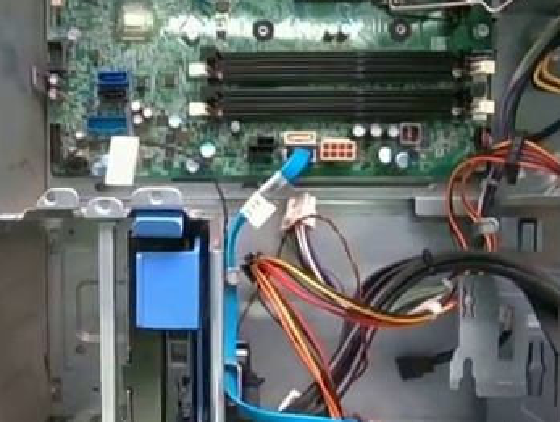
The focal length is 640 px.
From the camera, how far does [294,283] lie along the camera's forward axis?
30.4cm

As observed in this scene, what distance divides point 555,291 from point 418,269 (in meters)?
0.07

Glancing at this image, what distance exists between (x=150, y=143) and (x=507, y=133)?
0.635 ft

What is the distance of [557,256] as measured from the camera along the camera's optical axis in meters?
0.30

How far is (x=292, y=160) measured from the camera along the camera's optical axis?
31.2 cm

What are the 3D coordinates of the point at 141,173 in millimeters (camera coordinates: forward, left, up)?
(355, 79, 21)

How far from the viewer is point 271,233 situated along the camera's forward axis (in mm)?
369

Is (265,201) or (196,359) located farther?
(265,201)

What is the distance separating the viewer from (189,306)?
216 mm

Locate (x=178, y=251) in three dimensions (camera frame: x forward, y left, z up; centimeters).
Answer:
(21.8, 3.5, -1.4)

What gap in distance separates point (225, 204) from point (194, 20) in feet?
0.34

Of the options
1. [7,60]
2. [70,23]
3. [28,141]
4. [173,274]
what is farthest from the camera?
[70,23]

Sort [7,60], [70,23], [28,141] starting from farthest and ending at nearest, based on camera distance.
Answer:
[70,23] → [28,141] → [7,60]

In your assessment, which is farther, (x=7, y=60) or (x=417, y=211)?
(x=417, y=211)

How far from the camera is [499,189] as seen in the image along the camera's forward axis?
1.152 feet

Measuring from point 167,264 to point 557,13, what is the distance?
0.28 meters

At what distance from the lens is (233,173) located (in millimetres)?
359

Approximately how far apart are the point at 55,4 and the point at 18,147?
9.1 cm

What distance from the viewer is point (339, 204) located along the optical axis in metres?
0.37

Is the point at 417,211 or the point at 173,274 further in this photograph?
the point at 417,211

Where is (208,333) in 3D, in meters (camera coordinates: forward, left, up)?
(0.228, 0.026, -0.044)

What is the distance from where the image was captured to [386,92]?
1.175ft

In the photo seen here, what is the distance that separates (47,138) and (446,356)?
26.1 cm
